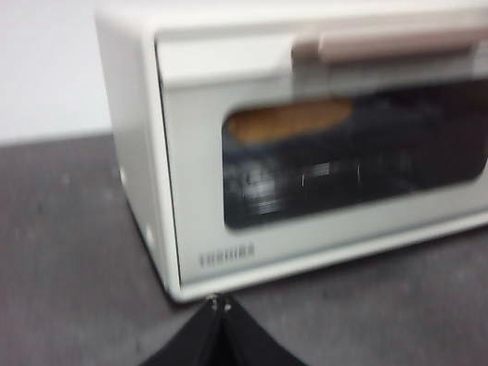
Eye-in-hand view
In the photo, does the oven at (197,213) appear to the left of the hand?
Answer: yes
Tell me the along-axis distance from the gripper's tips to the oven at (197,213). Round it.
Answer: ~6 in
